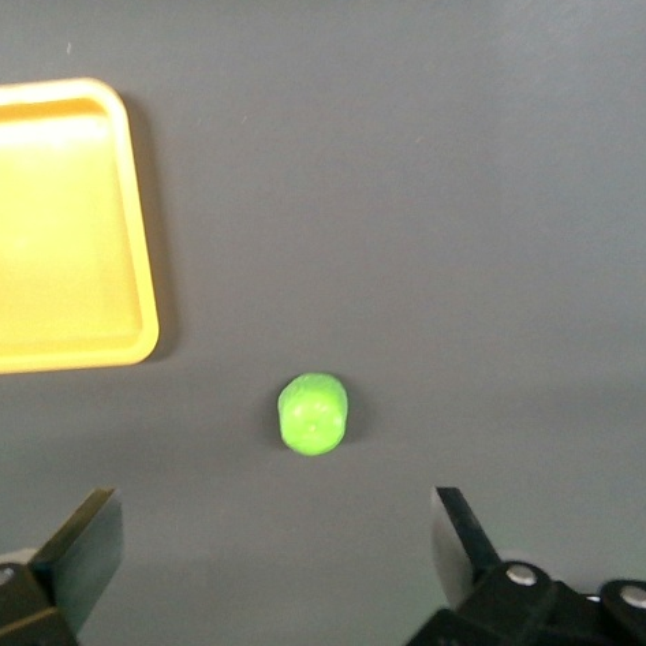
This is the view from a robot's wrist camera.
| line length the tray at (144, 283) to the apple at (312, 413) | 8.0 inches |
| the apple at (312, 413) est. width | 2.6 inches |
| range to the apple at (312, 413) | 19.5 inches |
